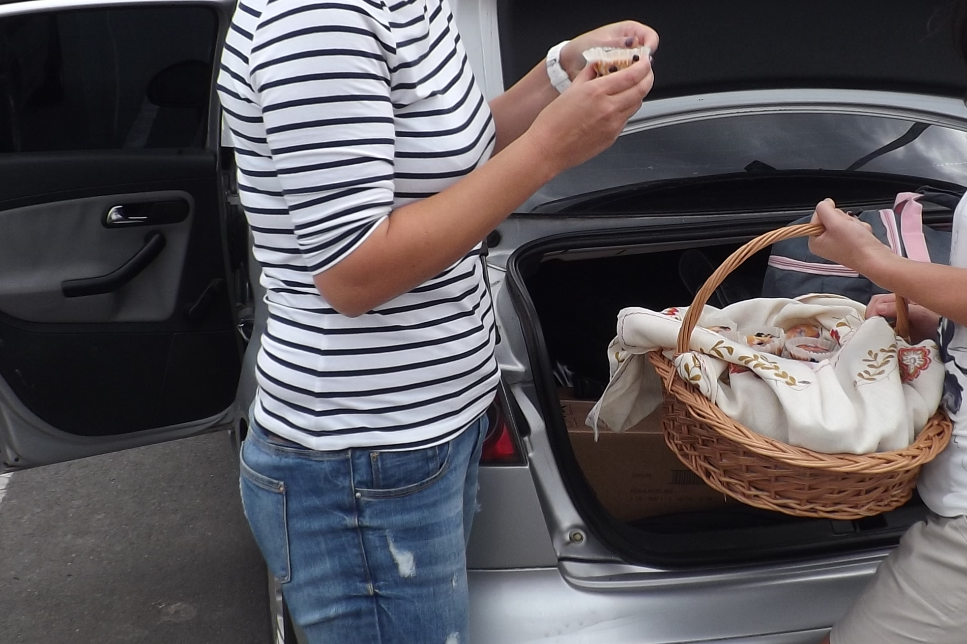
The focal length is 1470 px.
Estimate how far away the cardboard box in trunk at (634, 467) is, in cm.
248.8
